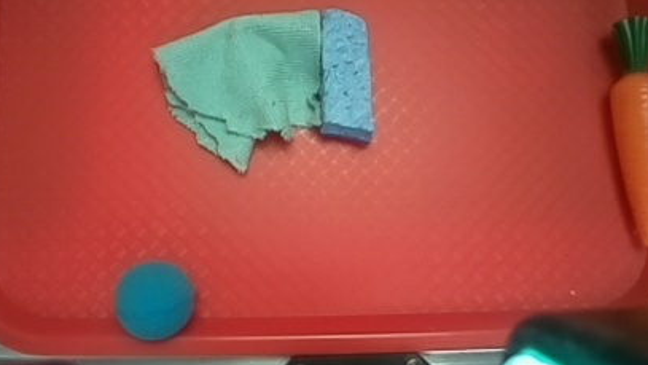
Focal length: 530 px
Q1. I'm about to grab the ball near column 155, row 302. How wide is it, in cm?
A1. 4.2 cm

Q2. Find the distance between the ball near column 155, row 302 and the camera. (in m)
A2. 0.274 m

